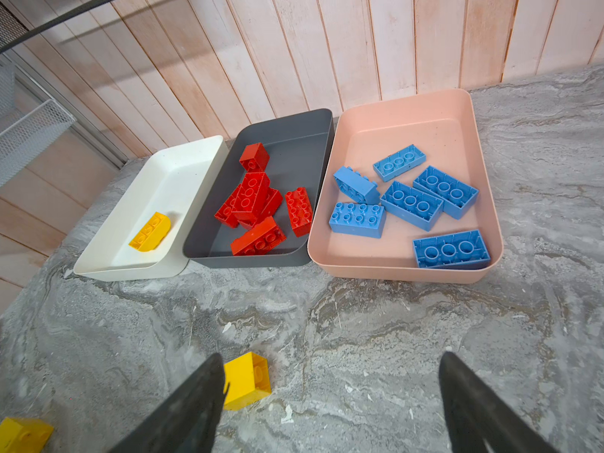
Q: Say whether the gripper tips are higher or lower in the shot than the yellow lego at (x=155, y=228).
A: Lower
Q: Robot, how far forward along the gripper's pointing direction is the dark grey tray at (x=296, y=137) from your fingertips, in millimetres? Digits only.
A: 432
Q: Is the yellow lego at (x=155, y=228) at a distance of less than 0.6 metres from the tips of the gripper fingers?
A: Yep
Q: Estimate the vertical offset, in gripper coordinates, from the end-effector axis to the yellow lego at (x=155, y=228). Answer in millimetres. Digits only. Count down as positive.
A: 107
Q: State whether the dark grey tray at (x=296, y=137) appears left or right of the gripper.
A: left
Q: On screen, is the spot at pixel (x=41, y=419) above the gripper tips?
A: Nope
